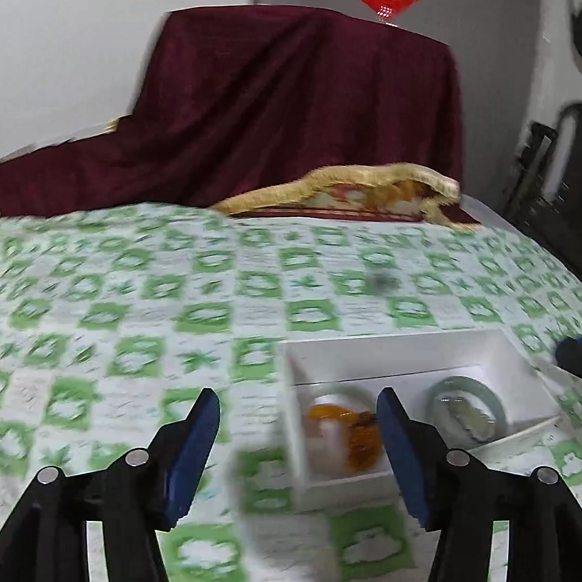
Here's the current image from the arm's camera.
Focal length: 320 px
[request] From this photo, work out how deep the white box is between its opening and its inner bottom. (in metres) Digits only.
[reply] 0.040
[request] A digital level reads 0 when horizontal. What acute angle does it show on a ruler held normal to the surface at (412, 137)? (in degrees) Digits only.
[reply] 3
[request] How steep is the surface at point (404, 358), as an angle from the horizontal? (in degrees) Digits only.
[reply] 86
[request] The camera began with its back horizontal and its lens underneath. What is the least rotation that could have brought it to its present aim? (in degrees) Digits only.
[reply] 53
